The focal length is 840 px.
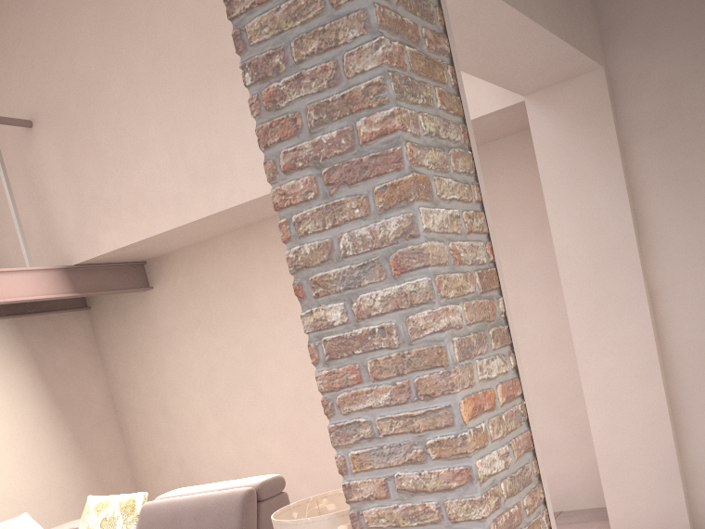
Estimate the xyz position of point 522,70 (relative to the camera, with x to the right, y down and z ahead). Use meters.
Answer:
(0.72, -0.79, 3.77)

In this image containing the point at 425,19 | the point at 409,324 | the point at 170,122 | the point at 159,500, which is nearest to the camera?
the point at 409,324

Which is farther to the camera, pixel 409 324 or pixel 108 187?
pixel 108 187

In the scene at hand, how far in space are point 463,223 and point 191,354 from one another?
14.5 feet

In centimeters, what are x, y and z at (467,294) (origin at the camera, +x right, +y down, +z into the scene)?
(29, 8, 217)

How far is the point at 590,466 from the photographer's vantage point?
4.84 m

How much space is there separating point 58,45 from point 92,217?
106 cm

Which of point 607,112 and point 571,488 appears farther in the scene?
point 571,488

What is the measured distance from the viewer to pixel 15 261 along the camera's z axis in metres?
6.22

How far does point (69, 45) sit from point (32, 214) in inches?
44.8

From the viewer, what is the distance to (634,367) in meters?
3.97

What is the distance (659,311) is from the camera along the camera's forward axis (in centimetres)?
399

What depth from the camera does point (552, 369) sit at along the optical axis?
4952 mm

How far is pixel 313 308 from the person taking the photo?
7.21 ft

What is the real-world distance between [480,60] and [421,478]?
6.46 feet

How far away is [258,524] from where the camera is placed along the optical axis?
424 centimetres

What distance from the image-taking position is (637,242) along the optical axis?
3.98 metres

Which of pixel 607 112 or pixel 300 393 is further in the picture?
pixel 300 393

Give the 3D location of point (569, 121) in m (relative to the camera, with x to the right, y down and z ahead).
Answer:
(1.01, -0.65, 4.12)

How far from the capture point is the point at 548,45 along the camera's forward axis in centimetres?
352

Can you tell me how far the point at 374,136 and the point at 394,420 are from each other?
678 mm

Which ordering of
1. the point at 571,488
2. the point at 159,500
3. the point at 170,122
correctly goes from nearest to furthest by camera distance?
1. the point at 159,500
2. the point at 571,488
3. the point at 170,122

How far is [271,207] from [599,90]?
225 centimetres
